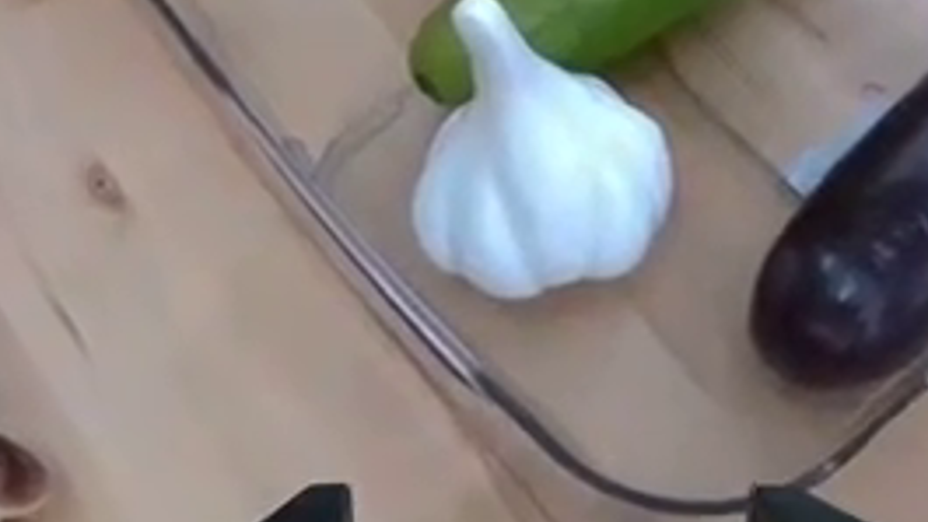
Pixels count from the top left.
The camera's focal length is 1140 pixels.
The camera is 26.9 cm above the tabletop.
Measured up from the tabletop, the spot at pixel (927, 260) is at 3.9 cm.
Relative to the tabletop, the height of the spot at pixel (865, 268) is 3.7 cm.
